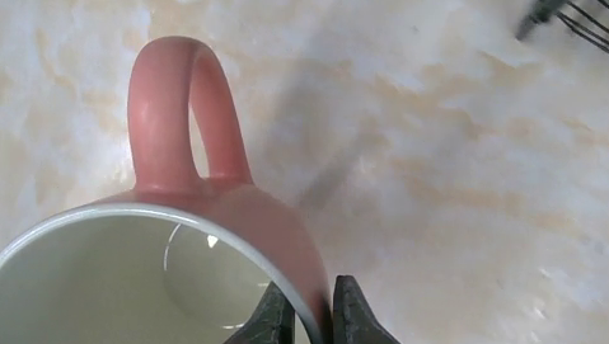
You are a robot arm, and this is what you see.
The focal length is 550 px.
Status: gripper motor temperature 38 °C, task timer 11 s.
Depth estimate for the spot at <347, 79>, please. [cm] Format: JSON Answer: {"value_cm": 24.4}
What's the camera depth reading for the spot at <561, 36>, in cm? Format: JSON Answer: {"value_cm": 22.8}
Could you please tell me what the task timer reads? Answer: 11 s
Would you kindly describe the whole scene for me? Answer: A camera looks down on a shiny, cream-and-tan mottled surface with several bright reflections. In the lower left, dark gripper jaws are at the rim of a cup-shaped object with a looped handle, and part of a dark, thin-barred item shows in the upper right corner.
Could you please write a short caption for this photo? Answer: A pink mug with a pale interior is held at its rim by a dark gripper above a mottled surface.
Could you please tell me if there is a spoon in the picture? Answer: No, there is no spoon in view.
